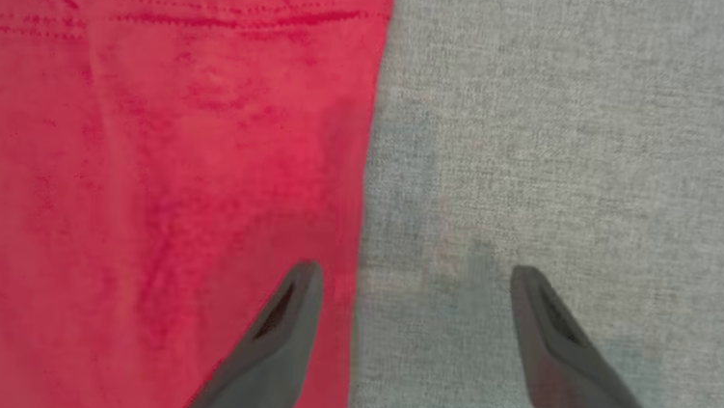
What's the depth of the point at [148, 100] in this frame? I need it in m.
0.148 m
What's the depth of the point at [48, 184] in this frame? I need it in m.
0.148 m
What's the depth of the point at [250, 238] in this frame? I need it in m.
0.146 m
What's the depth of the point at [566, 192] in this frame? I need it in m.
0.144 m
What's the depth of the point at [278, 141] in this frame? I need it in m.
0.147 m
